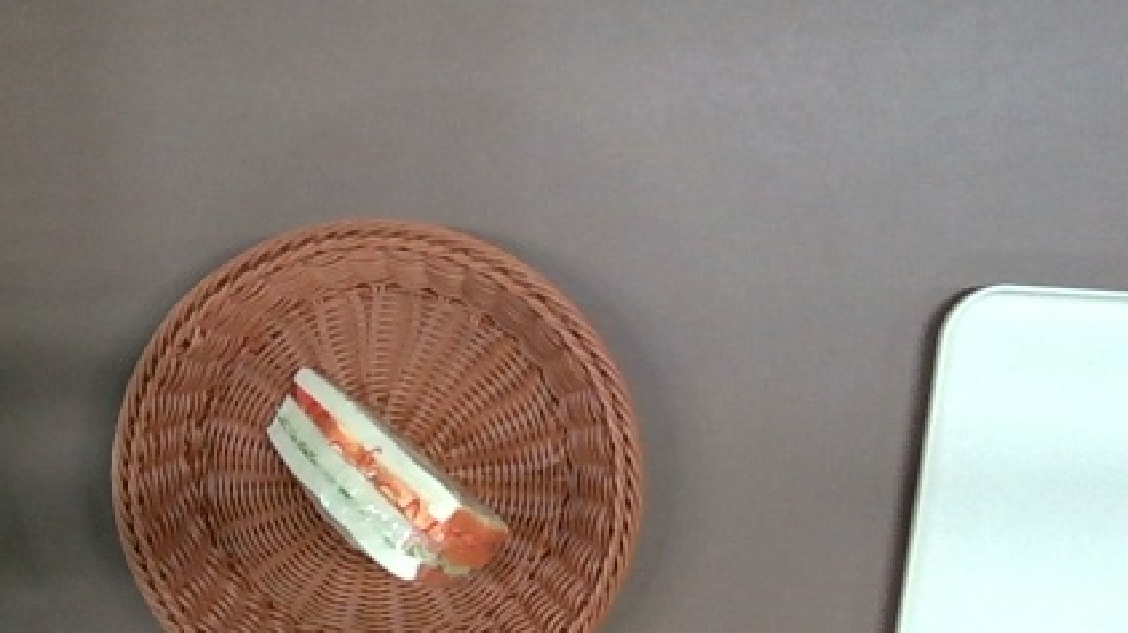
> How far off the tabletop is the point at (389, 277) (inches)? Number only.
0.9
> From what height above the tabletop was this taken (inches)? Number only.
23.9
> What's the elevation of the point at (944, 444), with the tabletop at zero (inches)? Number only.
0.0
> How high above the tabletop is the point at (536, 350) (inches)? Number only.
0.8
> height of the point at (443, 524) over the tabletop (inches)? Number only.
3.8
